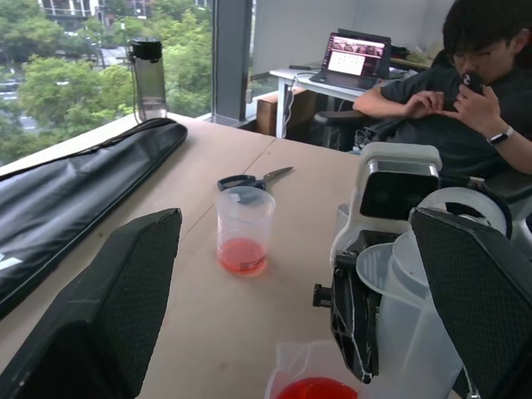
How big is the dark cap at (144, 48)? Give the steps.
Physical size ≈ 6.2 cm
Edges: (132, 48), (161, 48)
Size in the image = 161 − 132 = 29 px
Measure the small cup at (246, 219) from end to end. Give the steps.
Physical size ≈ 11.0 cm
Edges: (246, 187), (246, 274)
Size in the image = 274 − 187 = 87 px
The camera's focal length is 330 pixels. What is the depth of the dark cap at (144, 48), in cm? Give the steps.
Depth = focal length × physical size / size in the image = 330 × 6.2 / 29 = 70.6 cm
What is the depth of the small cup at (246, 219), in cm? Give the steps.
Depth = focal length × physical size / size in the image = 330 × 11.0 / 87 = 41.7 cm
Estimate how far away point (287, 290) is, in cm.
39.9
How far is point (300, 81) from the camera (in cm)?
140.6
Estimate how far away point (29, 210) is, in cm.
41.6
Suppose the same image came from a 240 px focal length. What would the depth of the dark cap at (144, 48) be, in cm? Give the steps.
Depth = focal length × physical size / size in the image = 240 × 6.2 / 29 = 51.3 cm
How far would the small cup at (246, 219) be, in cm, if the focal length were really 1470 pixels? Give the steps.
Depth = focal length × physical size / size in the image = 1470 × 11.0 / 87 = 185.9 cm
